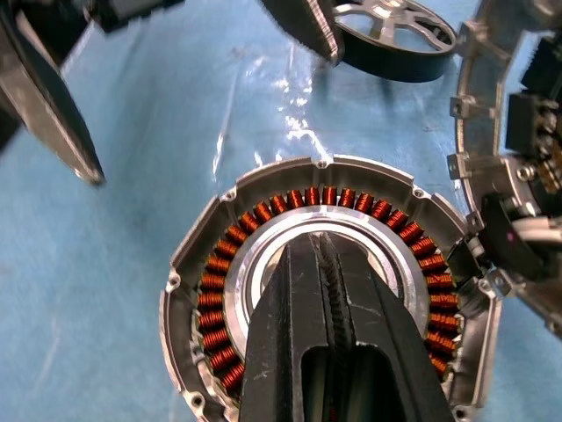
What is the distance between the camera and the spoked rotor @ x=390, y=40?

17.9 centimetres from the camera.

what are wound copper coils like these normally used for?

making a magnetic field in a motor

What distance is the surface at x=20, y=384 from the camera at?

Close to 11.7 centimetres.

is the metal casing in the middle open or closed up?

it's open, with the inside showing.

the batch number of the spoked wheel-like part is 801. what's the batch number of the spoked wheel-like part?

801

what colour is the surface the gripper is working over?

blue

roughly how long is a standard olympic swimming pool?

50 metres

From the camera's point of view, how much farther is the surface at x=409, y=253 than the surface at x=401, y=327?

The surface at x=409, y=253 is farther by 4.8 centimetres.

